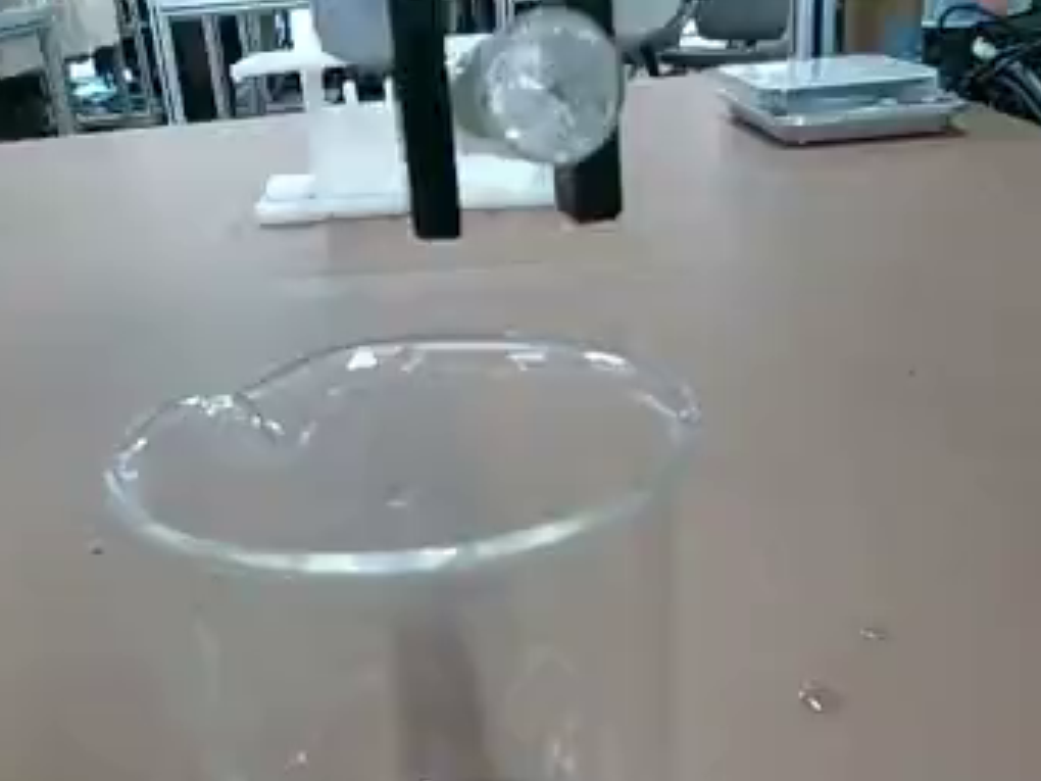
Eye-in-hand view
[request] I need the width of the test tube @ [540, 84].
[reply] around 34 mm
